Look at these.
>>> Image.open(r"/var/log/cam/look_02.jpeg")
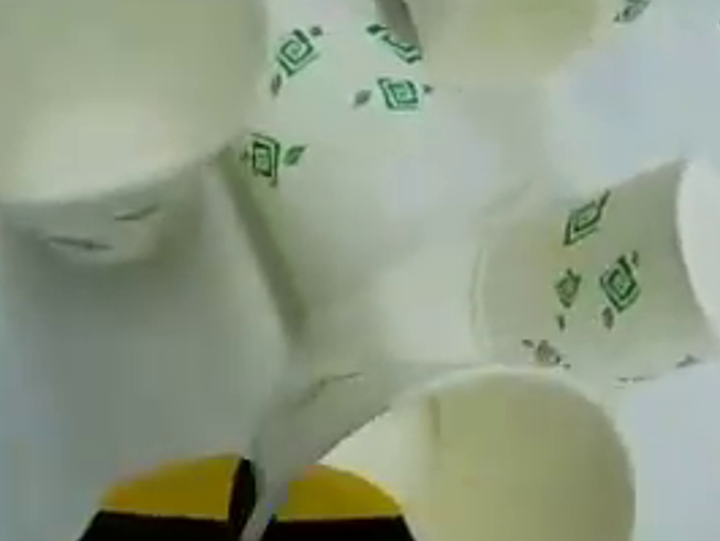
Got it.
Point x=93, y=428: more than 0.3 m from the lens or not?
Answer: nope
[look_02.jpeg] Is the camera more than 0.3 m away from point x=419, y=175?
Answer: nope
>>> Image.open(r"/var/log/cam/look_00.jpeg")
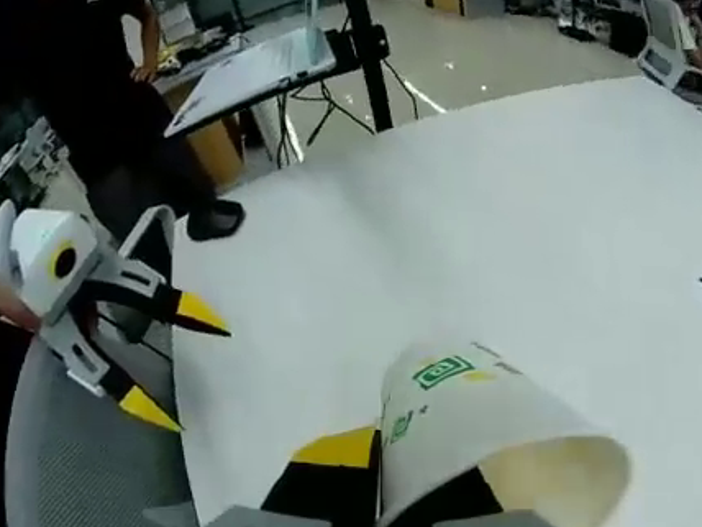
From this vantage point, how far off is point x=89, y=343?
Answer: ~0.200 m
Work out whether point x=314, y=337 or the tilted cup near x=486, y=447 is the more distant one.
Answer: point x=314, y=337
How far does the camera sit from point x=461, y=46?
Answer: ~2.635 m
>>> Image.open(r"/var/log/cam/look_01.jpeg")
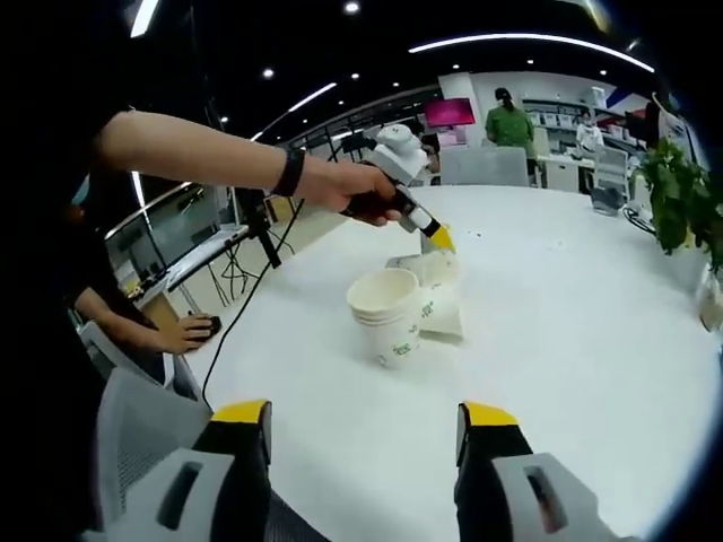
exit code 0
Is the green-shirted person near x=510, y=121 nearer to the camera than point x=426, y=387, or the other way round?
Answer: point x=426, y=387
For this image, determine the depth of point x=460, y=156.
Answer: ~0.936 m
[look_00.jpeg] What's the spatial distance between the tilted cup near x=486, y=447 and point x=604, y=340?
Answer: ~0.299 m
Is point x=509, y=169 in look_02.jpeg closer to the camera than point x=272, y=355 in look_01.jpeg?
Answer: yep
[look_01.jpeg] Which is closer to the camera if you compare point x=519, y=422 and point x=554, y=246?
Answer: point x=519, y=422
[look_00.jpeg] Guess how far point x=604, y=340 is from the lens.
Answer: ~0.260 m
